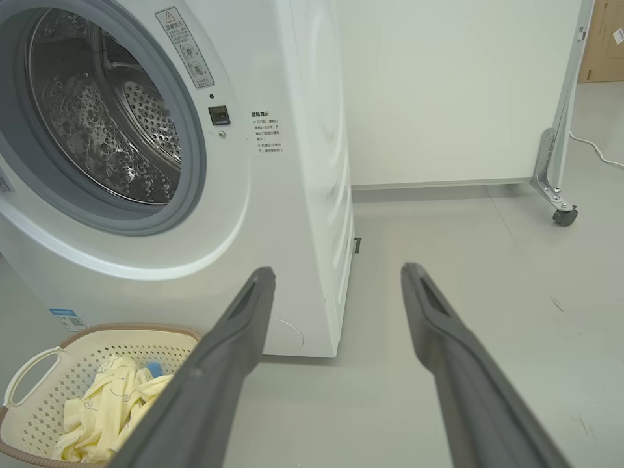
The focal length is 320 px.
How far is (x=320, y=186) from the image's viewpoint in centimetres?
45.5

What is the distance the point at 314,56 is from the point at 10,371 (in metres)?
0.90

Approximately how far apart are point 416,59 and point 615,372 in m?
0.81

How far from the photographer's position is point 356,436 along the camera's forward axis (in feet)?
1.60

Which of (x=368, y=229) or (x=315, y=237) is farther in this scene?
(x=368, y=229)

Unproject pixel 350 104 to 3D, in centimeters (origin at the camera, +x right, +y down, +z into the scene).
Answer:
(11.2, -37.6, 91.8)

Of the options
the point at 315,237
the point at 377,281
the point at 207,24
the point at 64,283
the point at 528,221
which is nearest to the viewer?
the point at 207,24

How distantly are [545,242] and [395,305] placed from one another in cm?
46.2

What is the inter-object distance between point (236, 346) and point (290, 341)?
513 millimetres

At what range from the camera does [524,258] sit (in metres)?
0.75

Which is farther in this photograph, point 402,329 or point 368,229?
point 368,229

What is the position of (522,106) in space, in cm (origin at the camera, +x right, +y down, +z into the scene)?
(59.3, -36.0, 84.3)

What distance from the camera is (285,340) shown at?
0.57 metres

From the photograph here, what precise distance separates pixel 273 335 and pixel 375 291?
0.930 ft

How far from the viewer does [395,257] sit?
835mm

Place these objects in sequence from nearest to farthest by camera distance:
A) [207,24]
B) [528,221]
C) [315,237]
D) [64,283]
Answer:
[207,24], [315,237], [64,283], [528,221]

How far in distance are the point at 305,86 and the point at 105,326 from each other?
52.5cm

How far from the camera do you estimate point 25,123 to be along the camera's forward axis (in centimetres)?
48.3

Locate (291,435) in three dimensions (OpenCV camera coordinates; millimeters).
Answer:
(-32, 321, 509)

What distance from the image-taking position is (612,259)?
69.7 cm

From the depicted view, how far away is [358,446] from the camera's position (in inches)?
18.73

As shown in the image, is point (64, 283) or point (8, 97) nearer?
point (8, 97)

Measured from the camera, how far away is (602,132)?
1.38 metres
